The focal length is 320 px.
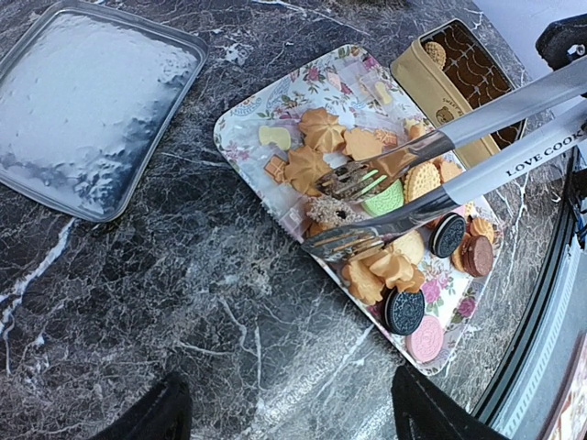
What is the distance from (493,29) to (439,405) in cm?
83.6

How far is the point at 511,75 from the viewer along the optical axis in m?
0.498

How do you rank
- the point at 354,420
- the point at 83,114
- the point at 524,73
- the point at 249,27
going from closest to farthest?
the point at 83,114 < the point at 354,420 < the point at 249,27 < the point at 524,73

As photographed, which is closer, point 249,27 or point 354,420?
point 354,420

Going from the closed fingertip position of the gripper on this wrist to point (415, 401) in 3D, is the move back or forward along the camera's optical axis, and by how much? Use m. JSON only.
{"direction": "back", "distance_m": 0.019}

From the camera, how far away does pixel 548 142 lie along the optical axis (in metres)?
0.095

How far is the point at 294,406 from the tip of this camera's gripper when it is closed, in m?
0.151

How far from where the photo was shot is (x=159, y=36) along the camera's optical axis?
243mm

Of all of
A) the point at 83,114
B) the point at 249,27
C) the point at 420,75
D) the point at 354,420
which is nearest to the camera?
the point at 83,114

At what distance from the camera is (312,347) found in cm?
23.0

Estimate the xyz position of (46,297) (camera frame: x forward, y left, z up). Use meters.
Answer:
(0.172, 0.167, -0.053)

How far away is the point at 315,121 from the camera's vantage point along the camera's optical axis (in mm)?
259

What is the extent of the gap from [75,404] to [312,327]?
18.9cm

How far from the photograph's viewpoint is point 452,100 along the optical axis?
0.301 meters

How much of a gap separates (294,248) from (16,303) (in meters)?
0.219

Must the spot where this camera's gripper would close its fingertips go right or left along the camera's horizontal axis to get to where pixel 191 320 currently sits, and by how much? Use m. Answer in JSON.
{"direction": "left", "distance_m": 0.068}

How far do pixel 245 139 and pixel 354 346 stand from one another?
0.628 ft

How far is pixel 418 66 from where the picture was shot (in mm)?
305

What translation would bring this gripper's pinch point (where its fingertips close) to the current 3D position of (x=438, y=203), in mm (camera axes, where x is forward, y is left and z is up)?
(46, -71, 62)

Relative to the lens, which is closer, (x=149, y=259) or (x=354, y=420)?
(x=149, y=259)

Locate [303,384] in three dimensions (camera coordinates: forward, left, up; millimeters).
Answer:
(221, -13, -126)

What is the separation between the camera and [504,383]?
298 mm

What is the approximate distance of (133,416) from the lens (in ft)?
0.203

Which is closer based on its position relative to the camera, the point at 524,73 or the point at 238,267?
the point at 238,267

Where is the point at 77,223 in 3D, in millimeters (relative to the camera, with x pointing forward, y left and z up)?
(191, 149, -1)

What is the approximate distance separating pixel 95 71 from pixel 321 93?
20.9 cm

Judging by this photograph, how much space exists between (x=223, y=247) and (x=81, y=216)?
107 millimetres
